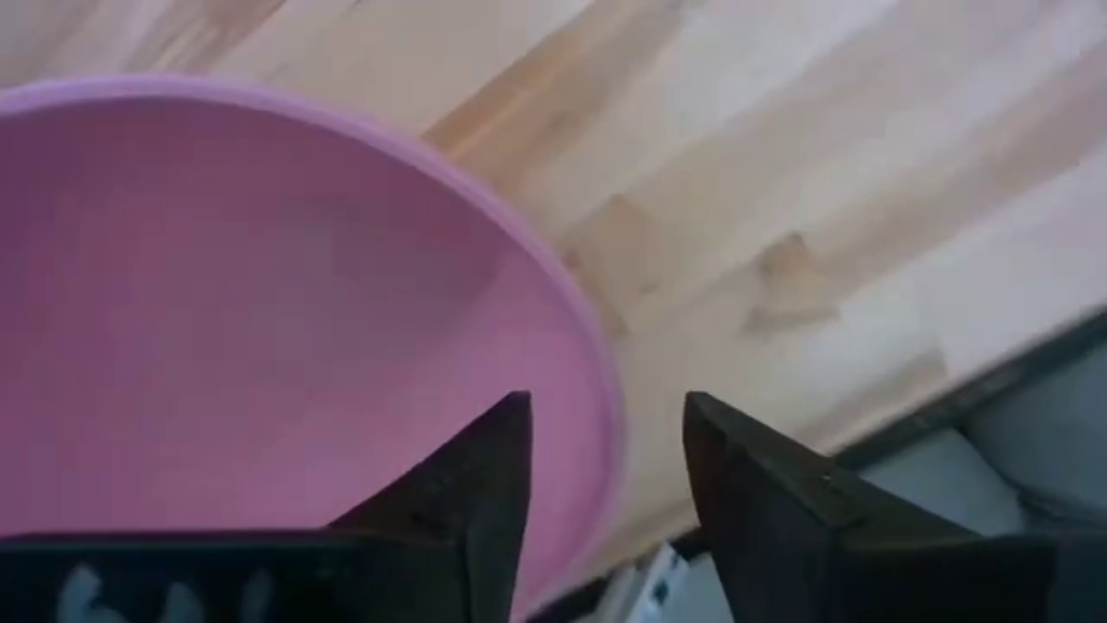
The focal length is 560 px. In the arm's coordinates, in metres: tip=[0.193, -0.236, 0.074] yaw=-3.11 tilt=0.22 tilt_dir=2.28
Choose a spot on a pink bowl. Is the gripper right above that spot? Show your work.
Pink bowl: pixel (260, 329)
Spot straight below the gripper: (555, 250)
Error right in the picture ≈ -0.089 m
Error up in the picture ≈ -0.013 m
Picture right, in the arm's axes = (cos(yaw), sin(yaw)) = (cos(-3.11), sin(-3.11)) = (-1.000, -0.032)
Picture up, in the arm's axes = (-sin(yaw), cos(yaw)) = (0.032, -1.000)
Move = error right × picture right + error up × picture up = -0.089 × (-1.000, -0.032) + (-0.013) × (0.032, -1.000) = (0.089, 0.016) m
Target = tip + move = (0.193, -0.236) + (0.089, 0.016) = (0.282, -0.220) m
Distance to move = √(0.089² + 0.016²) = 0.090 m
Lined up (within 0.02 m)? 0.090 ≥ 0.02, so no
